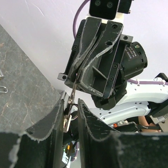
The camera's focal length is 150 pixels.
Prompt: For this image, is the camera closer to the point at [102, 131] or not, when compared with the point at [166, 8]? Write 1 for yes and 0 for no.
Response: 1

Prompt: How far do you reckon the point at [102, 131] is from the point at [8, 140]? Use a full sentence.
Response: The vector from the point at [102, 131] to the point at [8, 140] has a length of 53 mm.

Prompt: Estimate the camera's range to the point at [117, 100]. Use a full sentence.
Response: The camera is separated from the point at [117, 100] by 357 mm.

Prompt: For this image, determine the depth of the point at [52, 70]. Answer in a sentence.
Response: The distance between the camera and the point at [52, 70] comes out to 758 mm.

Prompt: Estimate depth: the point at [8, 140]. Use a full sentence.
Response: The distance from the camera to the point at [8, 140] is 31 mm.

